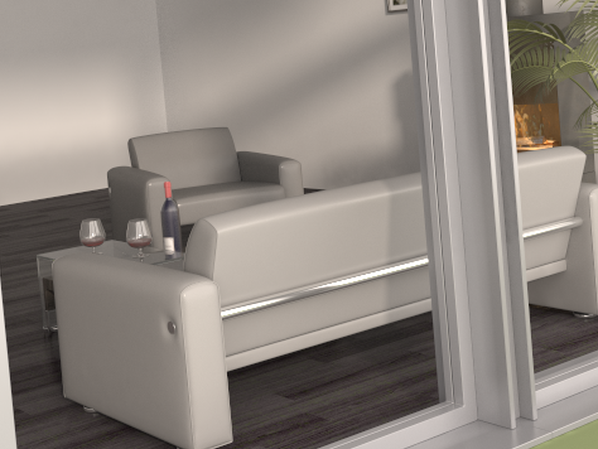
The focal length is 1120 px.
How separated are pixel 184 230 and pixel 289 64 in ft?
6.96

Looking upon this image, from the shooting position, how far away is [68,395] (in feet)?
13.0

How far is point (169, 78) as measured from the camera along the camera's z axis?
10.4 metres

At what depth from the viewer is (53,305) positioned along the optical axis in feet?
16.6

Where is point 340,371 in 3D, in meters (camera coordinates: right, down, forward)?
(0.15, 0.53, 4.21)

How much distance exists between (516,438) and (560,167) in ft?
4.46

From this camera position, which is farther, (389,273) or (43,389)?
(43,389)

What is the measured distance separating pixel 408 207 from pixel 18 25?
21.4ft

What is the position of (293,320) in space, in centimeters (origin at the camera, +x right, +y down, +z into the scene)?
(-2, 31, 373)

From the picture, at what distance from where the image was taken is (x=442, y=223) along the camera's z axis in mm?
3444

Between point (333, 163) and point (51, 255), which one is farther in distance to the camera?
point (333, 163)

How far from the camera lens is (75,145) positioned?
9999mm

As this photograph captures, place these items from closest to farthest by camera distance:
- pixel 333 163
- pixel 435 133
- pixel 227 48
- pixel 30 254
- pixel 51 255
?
pixel 435 133 → pixel 51 255 → pixel 30 254 → pixel 333 163 → pixel 227 48

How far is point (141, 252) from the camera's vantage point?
15.8ft

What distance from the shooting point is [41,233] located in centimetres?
788

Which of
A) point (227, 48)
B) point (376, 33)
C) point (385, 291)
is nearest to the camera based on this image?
point (385, 291)

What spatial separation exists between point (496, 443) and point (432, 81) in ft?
3.48

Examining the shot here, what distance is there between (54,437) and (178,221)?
1612 mm

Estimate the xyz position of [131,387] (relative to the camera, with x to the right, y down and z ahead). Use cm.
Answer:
(-53, 51, 358)

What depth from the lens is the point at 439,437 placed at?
344 centimetres

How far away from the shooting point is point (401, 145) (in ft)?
27.1

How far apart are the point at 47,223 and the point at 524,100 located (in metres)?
3.76

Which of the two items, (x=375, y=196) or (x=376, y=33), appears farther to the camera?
(x=376, y=33)
